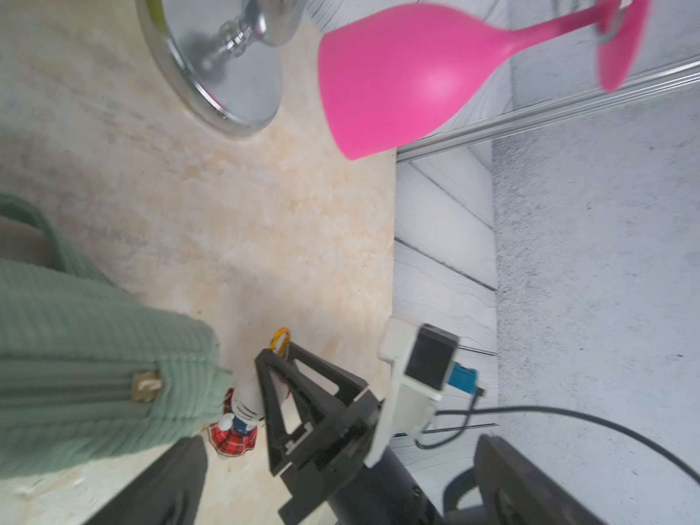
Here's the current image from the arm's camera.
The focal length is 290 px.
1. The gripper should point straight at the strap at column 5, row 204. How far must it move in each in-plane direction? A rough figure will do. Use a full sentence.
Getting the TCP in line with the strap at column 5, row 204 takes 18 cm left and 5 cm up.
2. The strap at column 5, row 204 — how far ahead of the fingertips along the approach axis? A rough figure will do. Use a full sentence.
In the pointing direction, the distance still to close between the jaws and the strap at column 5, row 204 is 10 cm.
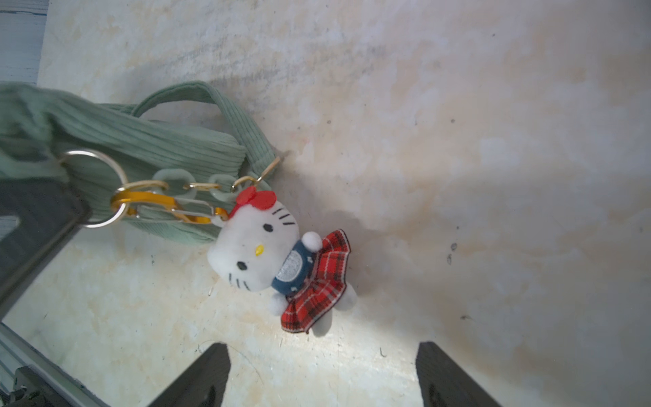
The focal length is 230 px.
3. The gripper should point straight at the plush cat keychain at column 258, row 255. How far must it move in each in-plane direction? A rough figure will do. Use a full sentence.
Getting the TCP in line with the plush cat keychain takes 3 cm left and 2 cm up.
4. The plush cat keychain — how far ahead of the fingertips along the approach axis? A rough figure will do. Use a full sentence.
In the pointing direction, the distance still to close between the jaws and the plush cat keychain is 4 cm.
